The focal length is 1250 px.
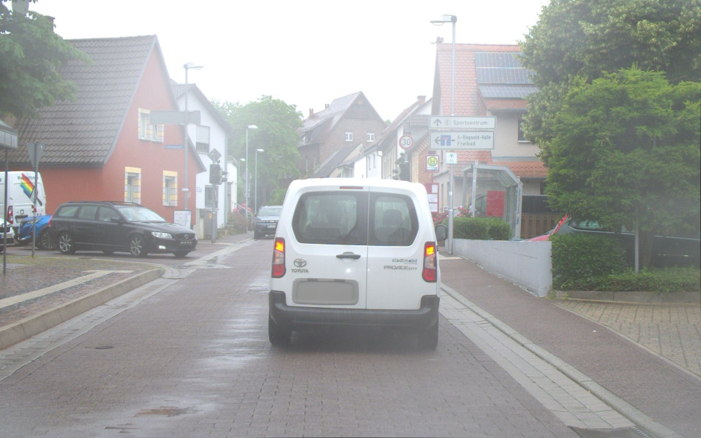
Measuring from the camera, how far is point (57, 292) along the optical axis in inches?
733

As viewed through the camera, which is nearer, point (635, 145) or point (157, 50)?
point (635, 145)

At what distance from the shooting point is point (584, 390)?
10.6 metres

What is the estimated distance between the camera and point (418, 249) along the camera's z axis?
40.4ft

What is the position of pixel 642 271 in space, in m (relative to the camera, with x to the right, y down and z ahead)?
(4.71, 0.91, 20.00)

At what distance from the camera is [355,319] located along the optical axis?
1226cm

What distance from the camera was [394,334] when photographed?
1227 centimetres

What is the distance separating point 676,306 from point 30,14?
1331 centimetres

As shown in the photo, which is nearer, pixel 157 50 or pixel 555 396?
pixel 555 396

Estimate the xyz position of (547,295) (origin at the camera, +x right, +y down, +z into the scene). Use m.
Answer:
(3.23, 1.30, 20.31)

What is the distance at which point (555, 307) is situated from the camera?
18385 millimetres

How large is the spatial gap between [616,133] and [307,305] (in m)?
8.96

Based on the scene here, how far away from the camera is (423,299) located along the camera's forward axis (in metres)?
12.3

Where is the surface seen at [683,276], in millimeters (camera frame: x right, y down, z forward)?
(5234, 955, 19521)

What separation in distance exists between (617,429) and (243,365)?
14.9ft

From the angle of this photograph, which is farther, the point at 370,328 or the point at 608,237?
the point at 608,237

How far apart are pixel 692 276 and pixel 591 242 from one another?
5.39 ft

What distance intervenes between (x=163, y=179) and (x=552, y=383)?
39.2 m

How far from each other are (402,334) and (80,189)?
35.5 meters

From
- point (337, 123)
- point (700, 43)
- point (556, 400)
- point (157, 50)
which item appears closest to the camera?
point (556, 400)

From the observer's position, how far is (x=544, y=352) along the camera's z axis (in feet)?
43.2

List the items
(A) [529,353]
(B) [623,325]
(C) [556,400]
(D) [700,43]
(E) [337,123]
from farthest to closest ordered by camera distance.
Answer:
(D) [700,43], (B) [623,325], (A) [529,353], (E) [337,123], (C) [556,400]

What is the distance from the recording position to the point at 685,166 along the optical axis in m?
19.1
